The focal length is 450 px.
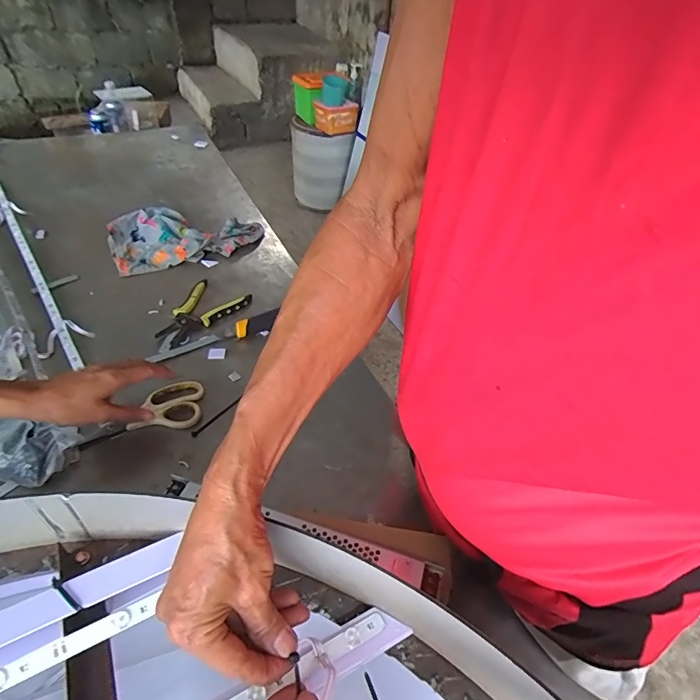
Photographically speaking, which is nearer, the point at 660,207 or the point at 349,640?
the point at 660,207

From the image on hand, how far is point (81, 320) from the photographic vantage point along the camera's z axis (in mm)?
711

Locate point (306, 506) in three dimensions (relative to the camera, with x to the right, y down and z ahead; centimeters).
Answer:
(-5.0, 18.0, 51.8)

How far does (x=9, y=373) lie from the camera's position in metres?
0.634

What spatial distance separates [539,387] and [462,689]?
0.848 feet

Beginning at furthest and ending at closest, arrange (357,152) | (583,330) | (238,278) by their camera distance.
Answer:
(357,152) > (238,278) > (583,330)

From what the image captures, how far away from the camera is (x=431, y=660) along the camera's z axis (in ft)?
1.146

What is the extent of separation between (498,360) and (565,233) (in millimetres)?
84

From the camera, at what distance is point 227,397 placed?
0.634 m

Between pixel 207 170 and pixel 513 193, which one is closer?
pixel 513 193

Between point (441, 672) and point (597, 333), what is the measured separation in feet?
0.972

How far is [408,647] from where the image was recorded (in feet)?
1.164

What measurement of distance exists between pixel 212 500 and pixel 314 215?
259.2cm

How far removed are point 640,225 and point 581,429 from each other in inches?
4.01

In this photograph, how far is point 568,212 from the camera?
0.185 m

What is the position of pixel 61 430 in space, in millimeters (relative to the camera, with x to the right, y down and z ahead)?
(-337, 94, 525)

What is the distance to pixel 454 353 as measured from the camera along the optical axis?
0.292m

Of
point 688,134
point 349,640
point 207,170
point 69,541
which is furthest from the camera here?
point 207,170

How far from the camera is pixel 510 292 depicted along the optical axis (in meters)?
0.229

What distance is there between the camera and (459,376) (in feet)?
0.958

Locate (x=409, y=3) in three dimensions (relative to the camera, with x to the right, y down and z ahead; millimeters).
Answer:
(33, -189, 246)

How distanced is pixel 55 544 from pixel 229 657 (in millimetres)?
216

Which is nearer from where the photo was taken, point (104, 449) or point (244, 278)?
point (104, 449)
